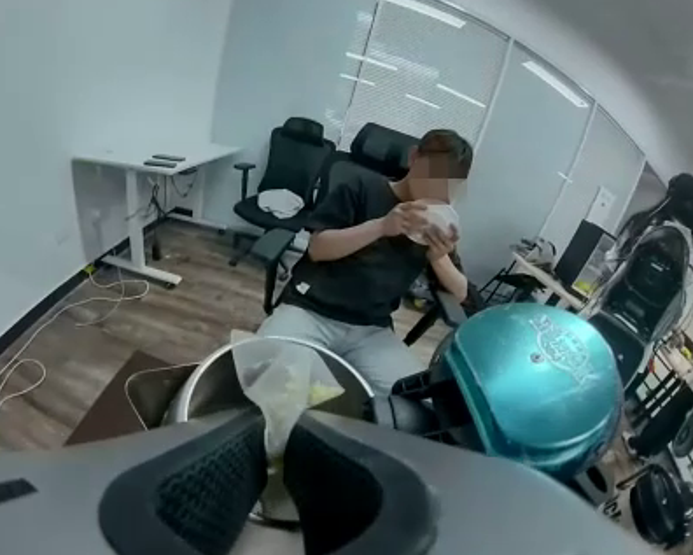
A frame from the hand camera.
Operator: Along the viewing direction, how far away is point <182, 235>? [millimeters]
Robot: About 1964 millimeters.
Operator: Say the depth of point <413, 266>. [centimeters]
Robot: About 86.8 centimeters.
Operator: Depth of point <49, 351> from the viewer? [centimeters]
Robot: About 72.3 centimeters.
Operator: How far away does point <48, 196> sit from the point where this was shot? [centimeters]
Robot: About 74.8 centimeters.
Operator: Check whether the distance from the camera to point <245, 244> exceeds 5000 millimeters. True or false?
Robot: False.
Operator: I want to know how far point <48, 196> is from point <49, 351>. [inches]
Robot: About 30.7 inches.
